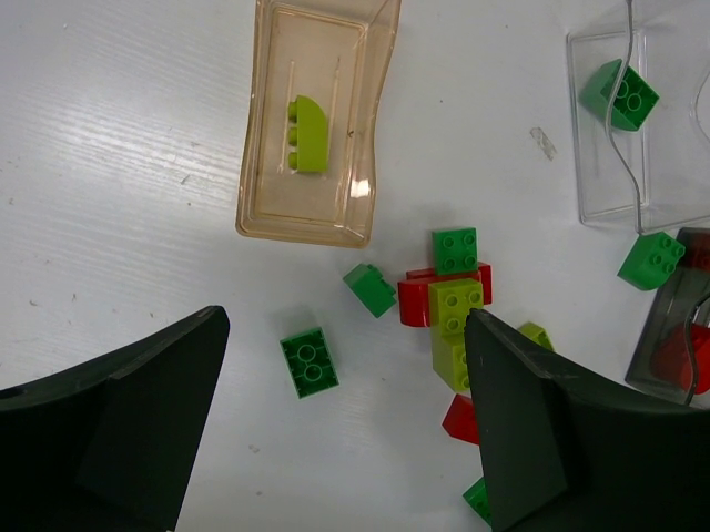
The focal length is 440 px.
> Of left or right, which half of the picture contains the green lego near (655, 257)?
Right.
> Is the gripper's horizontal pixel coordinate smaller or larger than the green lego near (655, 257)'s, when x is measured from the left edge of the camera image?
Smaller.
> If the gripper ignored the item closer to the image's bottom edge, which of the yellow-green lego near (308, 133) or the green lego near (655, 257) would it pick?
The yellow-green lego.
